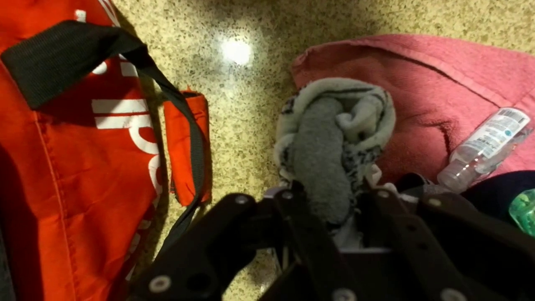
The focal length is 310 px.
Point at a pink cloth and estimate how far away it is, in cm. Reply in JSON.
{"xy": [450, 78], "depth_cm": 30.2}
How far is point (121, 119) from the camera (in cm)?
25.1
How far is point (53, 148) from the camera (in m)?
0.195
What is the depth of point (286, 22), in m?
0.302
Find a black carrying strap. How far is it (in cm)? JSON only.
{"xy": [49, 62], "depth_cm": 18.4}
